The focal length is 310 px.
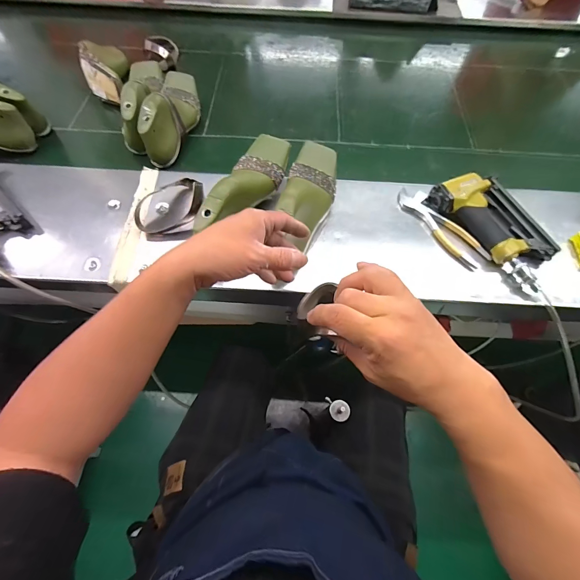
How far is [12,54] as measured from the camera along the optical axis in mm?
899

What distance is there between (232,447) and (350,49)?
1.179 m

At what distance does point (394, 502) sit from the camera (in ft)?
1.752

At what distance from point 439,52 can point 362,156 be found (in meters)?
0.495

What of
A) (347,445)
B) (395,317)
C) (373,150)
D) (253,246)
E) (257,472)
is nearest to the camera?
(395,317)

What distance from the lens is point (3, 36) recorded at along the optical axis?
0.874 metres

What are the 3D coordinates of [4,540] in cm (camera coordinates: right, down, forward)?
(-17.9, 15.7, 19.7)

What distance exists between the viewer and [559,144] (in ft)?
3.744

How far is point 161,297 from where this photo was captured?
0.298 metres

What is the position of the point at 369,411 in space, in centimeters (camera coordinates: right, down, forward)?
(15.5, 23.7, 61.2)

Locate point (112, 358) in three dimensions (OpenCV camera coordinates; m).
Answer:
(-0.166, 0.064, 0.293)

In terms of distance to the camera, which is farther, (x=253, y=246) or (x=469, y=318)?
(x=469, y=318)

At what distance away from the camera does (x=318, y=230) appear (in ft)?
1.802

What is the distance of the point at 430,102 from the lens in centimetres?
81.0

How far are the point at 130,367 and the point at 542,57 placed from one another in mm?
1622

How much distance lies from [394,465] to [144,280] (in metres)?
0.532

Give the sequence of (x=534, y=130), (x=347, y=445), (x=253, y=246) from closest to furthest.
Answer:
(x=253, y=246), (x=347, y=445), (x=534, y=130)

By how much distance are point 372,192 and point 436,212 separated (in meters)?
0.120

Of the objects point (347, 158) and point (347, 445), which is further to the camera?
point (347, 158)

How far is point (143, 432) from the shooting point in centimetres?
114.7

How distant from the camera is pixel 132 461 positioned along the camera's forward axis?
1126 millimetres

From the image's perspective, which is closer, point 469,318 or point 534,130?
point 469,318

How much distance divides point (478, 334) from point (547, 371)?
166 mm
